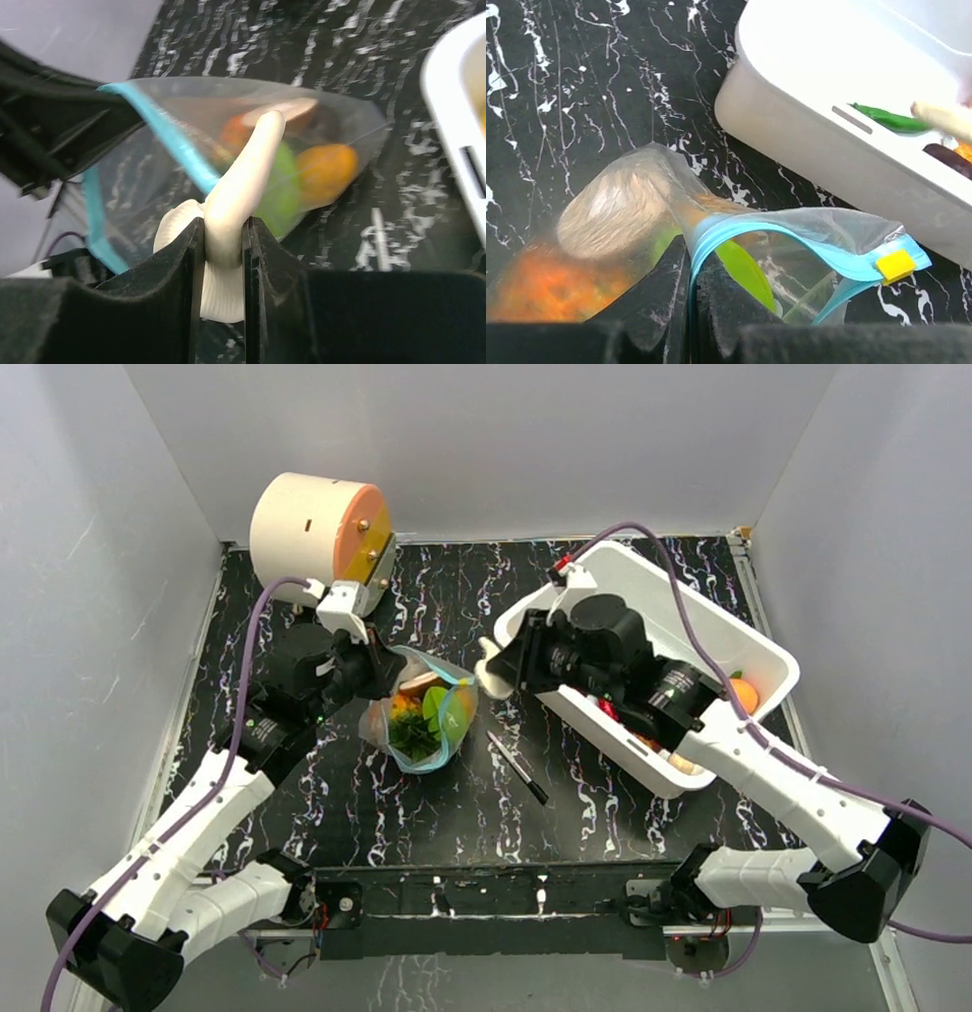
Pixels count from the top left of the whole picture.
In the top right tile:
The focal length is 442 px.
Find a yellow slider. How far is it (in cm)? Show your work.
Location: (896, 266)
Opposite edges: (880, 272), (912, 258)
Span in the image = √((912 - 880)² + (272 - 258)²) = 35 px
True span ≈ 1.4 cm
Depth = focal length × true span / span in the image = 442 × 1.4 / 35 = 17.7 cm
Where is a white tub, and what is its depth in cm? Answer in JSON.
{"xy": [885, 24], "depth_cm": 56.5}
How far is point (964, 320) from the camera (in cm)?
48.7
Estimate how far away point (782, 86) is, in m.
0.315
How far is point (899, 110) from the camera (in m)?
0.546
